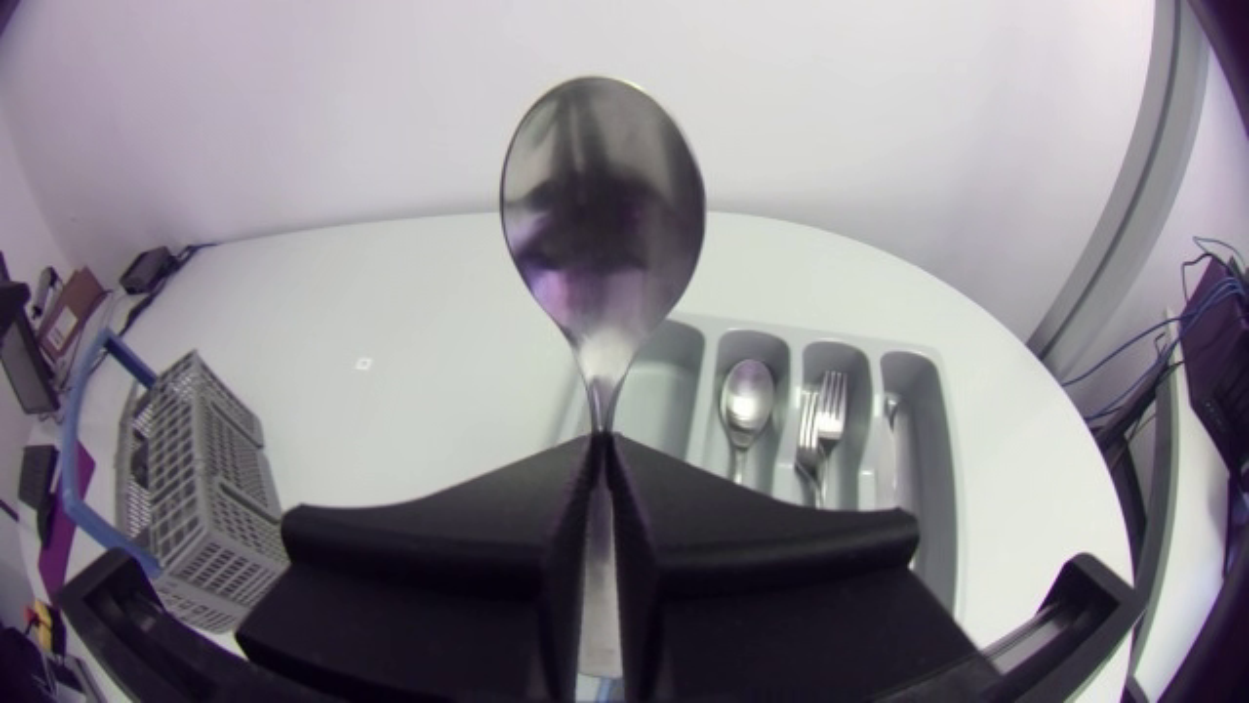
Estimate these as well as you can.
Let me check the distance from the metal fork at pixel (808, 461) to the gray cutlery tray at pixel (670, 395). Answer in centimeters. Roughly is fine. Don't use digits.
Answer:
twelve centimetres
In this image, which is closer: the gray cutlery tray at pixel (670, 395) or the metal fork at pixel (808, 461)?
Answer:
the metal fork
